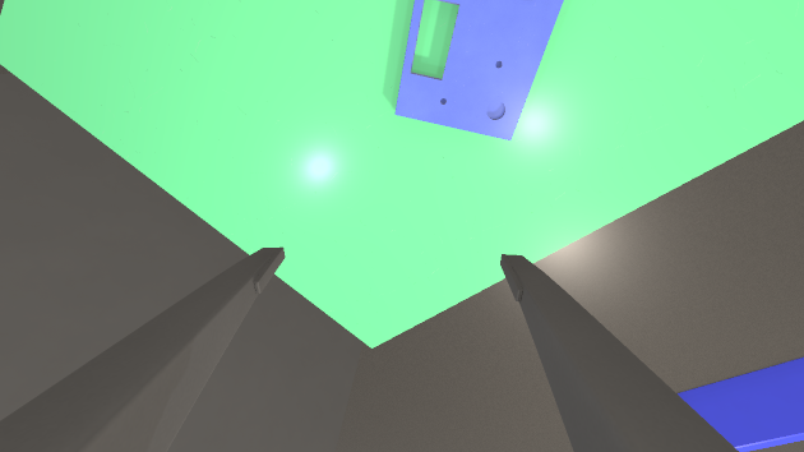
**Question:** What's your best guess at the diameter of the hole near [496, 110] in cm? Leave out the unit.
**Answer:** 2.1

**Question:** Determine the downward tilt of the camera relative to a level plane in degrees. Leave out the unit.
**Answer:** 56

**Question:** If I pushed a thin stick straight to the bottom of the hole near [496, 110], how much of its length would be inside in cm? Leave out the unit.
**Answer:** 0.5

